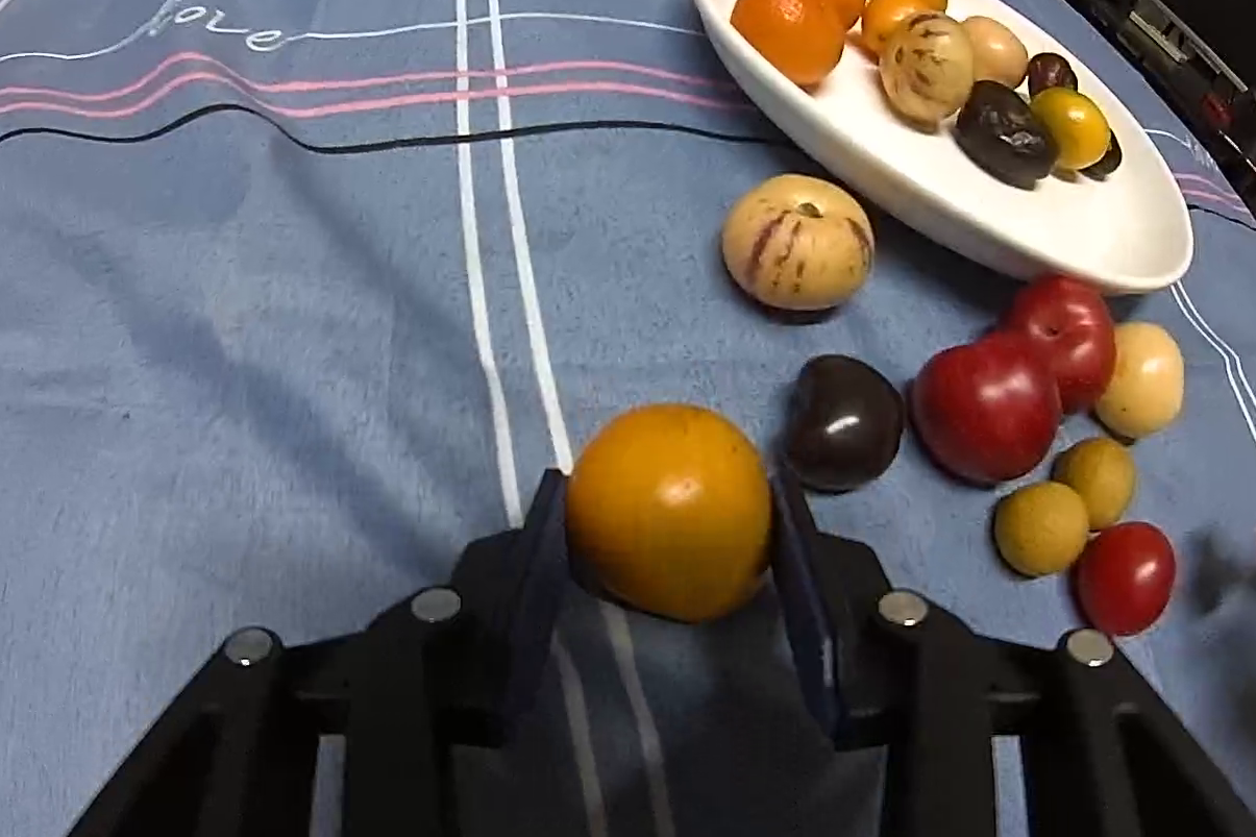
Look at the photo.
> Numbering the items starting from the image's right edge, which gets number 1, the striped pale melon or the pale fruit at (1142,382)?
The pale fruit.
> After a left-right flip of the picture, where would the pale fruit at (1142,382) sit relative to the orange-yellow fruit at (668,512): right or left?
Left.
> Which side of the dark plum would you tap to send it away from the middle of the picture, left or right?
Left.
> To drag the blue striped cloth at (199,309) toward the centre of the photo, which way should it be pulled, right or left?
Right.
